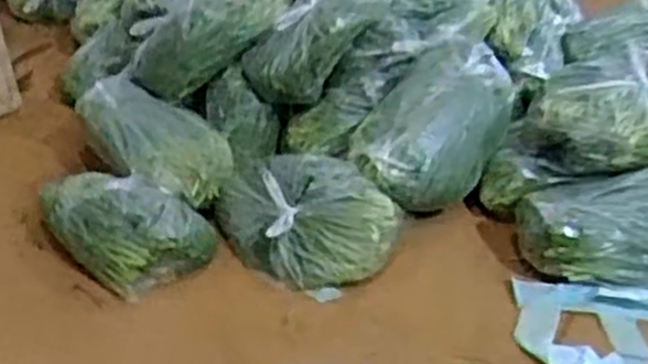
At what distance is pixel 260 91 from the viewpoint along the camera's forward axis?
2.065 metres

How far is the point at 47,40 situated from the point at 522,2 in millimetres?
1512

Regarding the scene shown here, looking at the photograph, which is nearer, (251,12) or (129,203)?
(129,203)

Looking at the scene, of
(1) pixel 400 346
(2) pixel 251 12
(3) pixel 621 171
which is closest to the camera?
(1) pixel 400 346

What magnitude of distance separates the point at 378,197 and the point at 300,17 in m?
0.457

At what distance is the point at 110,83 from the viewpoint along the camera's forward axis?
213.7 cm

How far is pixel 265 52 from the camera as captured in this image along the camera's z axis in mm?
2081

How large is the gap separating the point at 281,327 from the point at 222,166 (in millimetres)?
424

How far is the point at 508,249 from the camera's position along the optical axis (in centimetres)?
196.5

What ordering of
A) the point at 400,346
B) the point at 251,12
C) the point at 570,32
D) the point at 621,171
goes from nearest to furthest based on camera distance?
the point at 400,346
the point at 621,171
the point at 251,12
the point at 570,32

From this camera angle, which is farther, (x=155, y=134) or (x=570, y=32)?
(x=570, y=32)

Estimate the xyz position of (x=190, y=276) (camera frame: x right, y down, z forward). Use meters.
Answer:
(-0.289, 0.203, 1.850)

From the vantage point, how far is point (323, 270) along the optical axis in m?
1.832

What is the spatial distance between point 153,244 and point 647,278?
1.002 meters

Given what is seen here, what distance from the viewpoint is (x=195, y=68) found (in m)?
2.108

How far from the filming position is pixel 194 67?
6.915 ft

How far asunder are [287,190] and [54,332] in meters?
0.582

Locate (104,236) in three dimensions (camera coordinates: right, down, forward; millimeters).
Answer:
(-476, 118, 1846)

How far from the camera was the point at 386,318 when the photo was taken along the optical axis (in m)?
1.770

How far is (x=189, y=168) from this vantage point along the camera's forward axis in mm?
1944

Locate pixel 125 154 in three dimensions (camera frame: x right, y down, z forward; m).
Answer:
(-0.461, -0.063, 1.986)

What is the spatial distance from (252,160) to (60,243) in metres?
0.485
